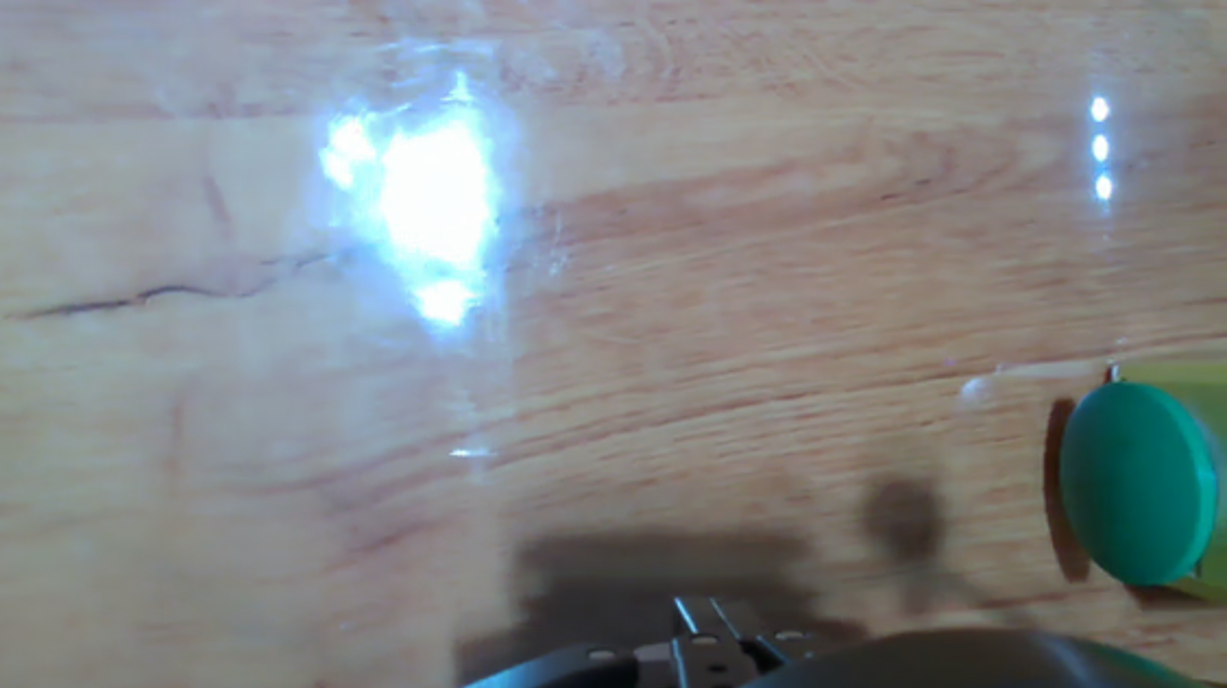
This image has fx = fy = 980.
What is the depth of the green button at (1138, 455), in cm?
29.4
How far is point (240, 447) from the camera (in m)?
0.315
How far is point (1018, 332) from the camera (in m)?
0.334
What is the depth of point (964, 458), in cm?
33.5
